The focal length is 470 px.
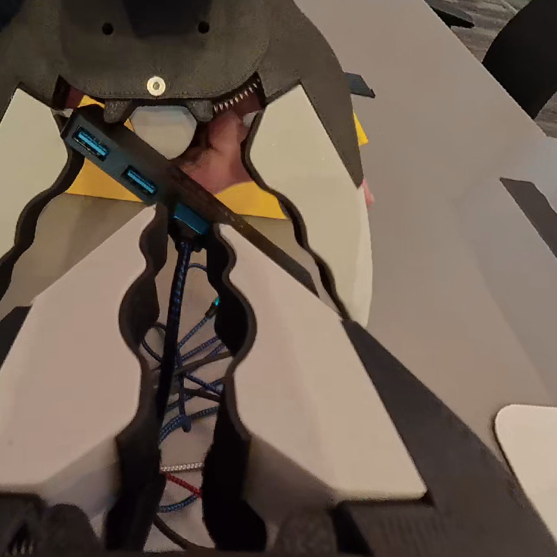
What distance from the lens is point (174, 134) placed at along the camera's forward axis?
6.96 inches

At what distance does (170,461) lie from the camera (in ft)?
0.92

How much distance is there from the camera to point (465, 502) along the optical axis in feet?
0.23

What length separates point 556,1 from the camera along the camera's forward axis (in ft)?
4.10

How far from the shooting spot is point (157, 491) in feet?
0.85

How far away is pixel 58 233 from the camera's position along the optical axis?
1.204ft

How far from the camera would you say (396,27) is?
103.2 cm

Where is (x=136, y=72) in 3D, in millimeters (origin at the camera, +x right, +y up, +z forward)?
(-47, 67, 144)

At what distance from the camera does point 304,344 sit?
90 millimetres

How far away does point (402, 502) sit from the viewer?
6.8cm
